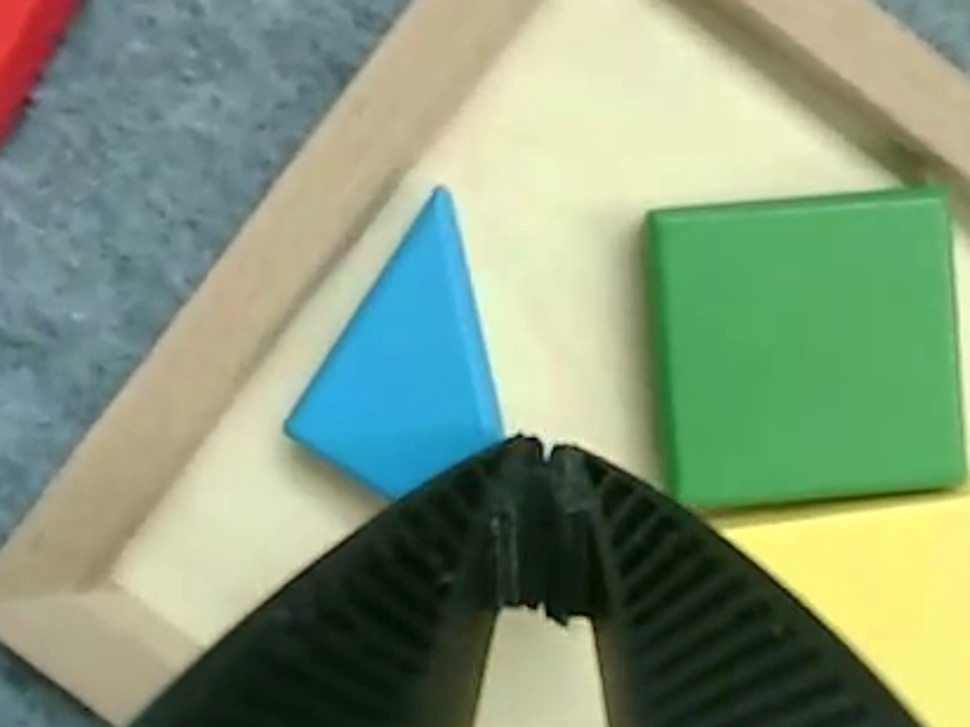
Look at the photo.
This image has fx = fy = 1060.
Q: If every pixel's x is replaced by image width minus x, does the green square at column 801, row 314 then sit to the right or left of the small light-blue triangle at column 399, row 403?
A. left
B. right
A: A.
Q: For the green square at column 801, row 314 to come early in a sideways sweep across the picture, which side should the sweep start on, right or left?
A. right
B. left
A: A.
